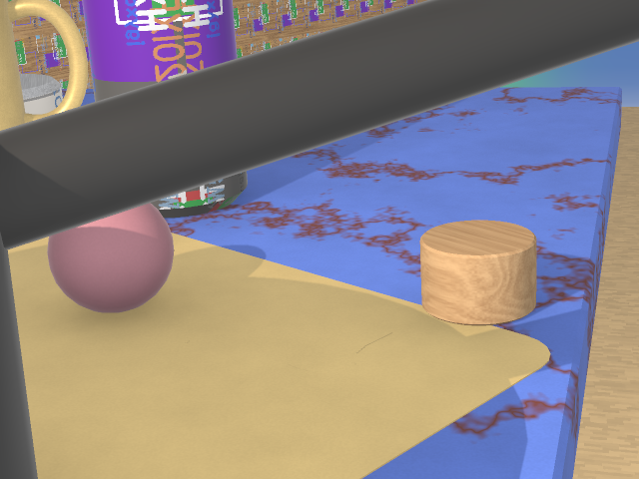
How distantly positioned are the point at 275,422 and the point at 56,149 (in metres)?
0.116

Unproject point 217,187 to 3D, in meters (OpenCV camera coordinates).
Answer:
(-0.046, -0.023, 0.465)

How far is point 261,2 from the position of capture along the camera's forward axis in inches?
174.52

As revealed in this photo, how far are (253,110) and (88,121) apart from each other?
31 millimetres

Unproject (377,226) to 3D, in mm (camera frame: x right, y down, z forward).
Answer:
(25, -6, 440)

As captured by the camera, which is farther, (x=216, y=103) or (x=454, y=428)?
(x=454, y=428)

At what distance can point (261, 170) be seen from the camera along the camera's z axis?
1.777ft

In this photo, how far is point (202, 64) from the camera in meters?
0.446

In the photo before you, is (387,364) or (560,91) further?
(560,91)

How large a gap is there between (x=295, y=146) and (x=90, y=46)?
0.274 metres

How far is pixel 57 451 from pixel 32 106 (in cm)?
38.6

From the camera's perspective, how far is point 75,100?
562 mm

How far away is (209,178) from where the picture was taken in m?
0.203

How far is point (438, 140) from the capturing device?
0.582 meters

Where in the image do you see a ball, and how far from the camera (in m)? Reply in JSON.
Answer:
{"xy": [113, 259], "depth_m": 0.338}

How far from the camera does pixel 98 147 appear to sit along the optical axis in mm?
192

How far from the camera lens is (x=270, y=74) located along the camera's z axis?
201mm

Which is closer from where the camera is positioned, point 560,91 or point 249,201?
point 249,201
